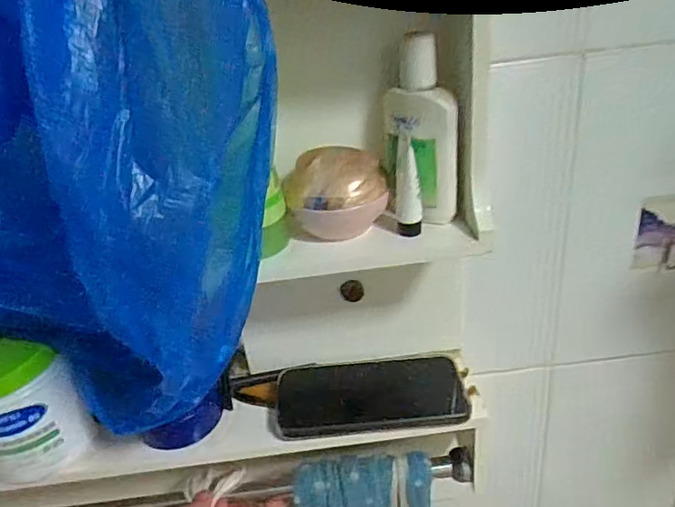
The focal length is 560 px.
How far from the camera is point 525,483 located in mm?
638

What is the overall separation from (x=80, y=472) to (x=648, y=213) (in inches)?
20.62

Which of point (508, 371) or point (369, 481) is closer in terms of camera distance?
point (369, 481)

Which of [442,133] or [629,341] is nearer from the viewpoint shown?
[442,133]

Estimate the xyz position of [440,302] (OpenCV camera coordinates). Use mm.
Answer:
(92, 44, 504)

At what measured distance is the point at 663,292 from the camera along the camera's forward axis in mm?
530

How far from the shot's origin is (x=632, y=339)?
557 mm

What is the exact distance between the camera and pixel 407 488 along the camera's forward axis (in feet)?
1.639

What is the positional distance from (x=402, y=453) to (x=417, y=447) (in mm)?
15

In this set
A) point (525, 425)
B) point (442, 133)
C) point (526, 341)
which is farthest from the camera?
point (525, 425)

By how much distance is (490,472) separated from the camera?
0.616m

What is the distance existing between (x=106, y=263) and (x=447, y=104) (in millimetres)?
296

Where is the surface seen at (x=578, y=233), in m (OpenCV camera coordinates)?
(0.207, -0.018, 0.484)

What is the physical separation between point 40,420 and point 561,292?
448mm

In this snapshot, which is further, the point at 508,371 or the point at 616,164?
the point at 508,371

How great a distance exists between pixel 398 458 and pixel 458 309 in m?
0.142

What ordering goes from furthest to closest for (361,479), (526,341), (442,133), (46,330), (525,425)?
(525,425), (526,341), (361,479), (46,330), (442,133)

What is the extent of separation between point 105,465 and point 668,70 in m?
0.552

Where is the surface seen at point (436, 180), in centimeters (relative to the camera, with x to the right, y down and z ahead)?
(6.8, -5.0, 38.6)

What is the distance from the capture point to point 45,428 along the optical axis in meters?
0.436

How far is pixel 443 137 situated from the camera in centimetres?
37.5

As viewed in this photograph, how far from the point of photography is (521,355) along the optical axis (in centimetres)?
54.8

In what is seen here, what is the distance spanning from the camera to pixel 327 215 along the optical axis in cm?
38.6
